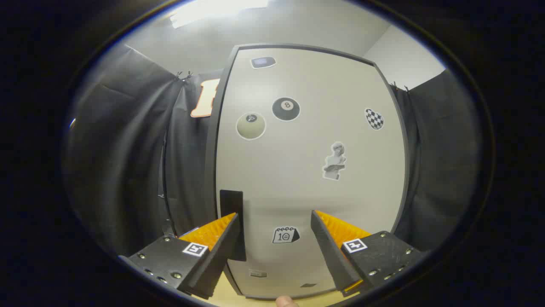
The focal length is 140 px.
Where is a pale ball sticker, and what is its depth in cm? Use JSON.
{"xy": [251, 125], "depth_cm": 17.5}
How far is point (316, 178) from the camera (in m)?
0.172
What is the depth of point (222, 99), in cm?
17.7
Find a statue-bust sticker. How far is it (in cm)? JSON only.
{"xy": [335, 161], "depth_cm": 17.6}
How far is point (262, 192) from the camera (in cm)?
16.6
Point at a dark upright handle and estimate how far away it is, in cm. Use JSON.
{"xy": [232, 202], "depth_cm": 15.9}
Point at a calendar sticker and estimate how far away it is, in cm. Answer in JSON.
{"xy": [286, 235], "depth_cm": 16.0}
